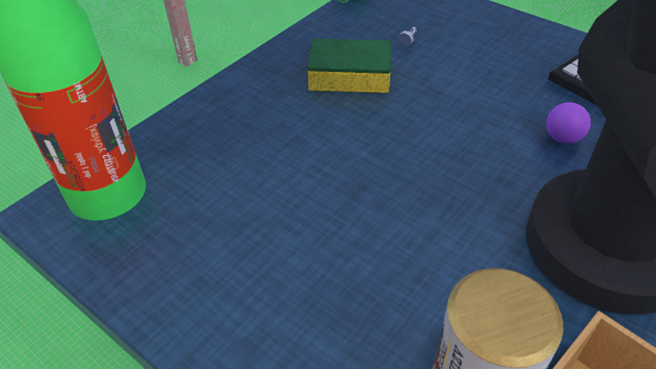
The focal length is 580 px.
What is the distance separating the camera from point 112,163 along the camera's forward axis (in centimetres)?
52.0

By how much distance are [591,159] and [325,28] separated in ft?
1.426

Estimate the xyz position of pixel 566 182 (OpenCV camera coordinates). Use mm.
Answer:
(217, -2, 529)

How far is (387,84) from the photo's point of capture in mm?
673

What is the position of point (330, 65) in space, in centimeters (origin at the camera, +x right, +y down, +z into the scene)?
(0.3, -13.6, 66.6)

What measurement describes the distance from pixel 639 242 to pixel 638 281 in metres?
0.032

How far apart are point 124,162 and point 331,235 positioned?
0.657ft

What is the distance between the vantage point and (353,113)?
0.659 metres

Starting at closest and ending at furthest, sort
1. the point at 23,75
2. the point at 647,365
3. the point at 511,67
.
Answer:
the point at 647,365, the point at 23,75, the point at 511,67

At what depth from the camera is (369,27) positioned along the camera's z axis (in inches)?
30.91

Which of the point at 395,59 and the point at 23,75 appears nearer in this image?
the point at 23,75

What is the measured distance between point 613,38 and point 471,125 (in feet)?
0.818

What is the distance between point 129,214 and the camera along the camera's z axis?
1.838 feet

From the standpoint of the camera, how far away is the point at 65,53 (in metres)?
0.436

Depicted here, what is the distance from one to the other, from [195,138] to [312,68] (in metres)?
0.153

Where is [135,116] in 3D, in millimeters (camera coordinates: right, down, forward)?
(-572, -202, 1737)

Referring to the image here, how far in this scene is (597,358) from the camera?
0.426 meters

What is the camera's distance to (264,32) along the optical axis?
204.6 centimetres

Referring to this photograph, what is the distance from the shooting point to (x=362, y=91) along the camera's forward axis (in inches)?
26.89

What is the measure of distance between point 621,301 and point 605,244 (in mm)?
45

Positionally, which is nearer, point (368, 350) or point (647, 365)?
point (647, 365)

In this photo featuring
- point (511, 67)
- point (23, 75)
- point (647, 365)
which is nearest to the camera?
point (647, 365)

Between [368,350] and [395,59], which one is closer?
[368,350]
